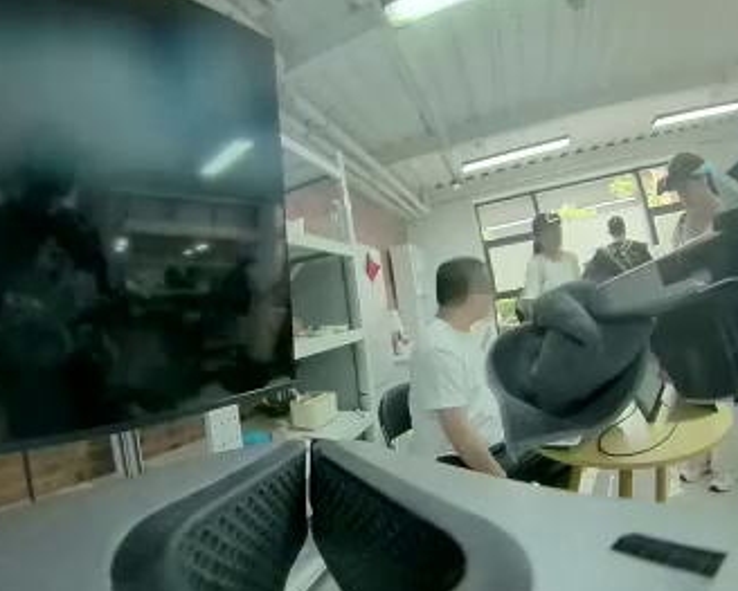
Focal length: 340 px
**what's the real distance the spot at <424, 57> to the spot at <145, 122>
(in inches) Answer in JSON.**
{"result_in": 107.4}

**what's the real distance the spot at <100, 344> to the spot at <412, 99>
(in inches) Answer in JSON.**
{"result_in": 131.7}

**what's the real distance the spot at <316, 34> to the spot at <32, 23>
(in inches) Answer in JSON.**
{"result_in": 85.9}

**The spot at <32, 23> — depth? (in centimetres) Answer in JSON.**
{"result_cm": 24.1}

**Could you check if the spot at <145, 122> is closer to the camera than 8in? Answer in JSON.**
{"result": false}

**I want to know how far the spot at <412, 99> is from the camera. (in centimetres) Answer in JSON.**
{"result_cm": 297.3}

